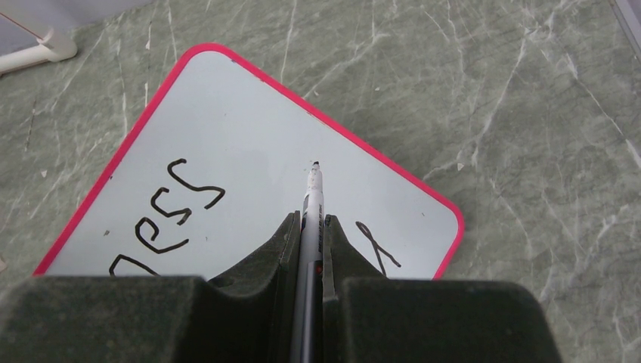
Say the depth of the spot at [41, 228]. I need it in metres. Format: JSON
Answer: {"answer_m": 0.467}
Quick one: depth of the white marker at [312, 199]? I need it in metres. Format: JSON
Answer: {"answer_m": 0.154}
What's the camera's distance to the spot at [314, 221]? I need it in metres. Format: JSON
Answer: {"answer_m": 0.133}
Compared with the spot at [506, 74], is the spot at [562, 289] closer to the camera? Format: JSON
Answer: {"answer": true}
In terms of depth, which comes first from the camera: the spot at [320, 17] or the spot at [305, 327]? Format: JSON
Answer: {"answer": "spot at [305, 327]"}
